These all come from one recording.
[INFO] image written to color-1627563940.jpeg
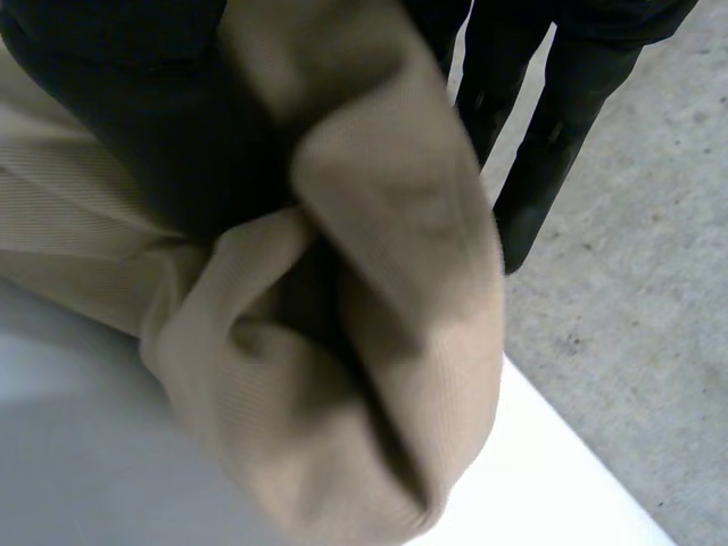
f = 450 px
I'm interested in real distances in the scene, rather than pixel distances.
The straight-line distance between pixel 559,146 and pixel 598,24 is 3.1 cm.
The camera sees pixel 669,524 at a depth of 49.3 cm.
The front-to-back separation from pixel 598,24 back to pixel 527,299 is 48.6 cm.
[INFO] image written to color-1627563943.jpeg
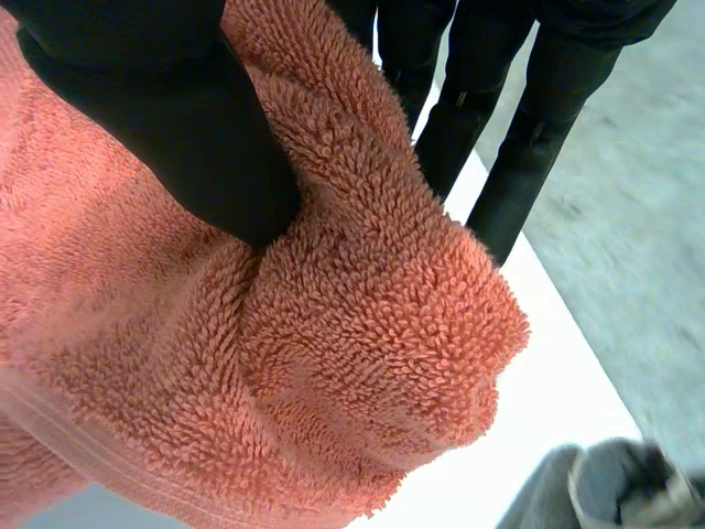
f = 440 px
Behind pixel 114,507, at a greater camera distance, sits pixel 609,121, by 38.0 cm.
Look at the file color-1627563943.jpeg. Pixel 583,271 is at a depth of 59.5 cm.
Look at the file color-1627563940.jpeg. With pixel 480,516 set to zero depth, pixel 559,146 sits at -9.7 cm.
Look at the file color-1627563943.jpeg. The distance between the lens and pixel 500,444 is 35.5 cm.
